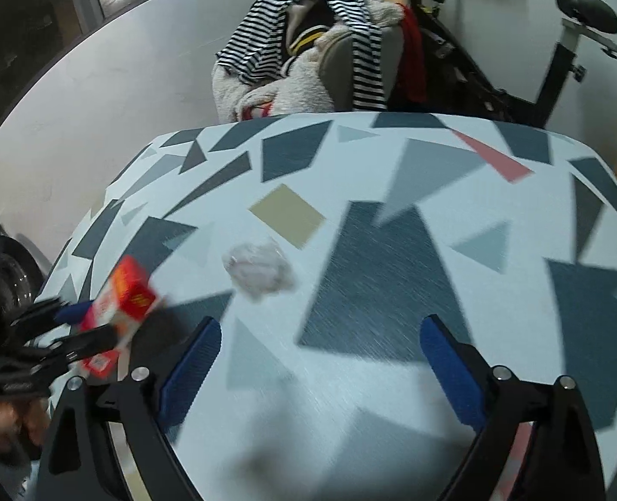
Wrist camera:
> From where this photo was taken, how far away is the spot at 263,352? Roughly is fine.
About 7 inches
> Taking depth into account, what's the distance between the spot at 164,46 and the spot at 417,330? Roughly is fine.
About 45 inches
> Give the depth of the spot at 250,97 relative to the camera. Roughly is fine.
About 26 inches
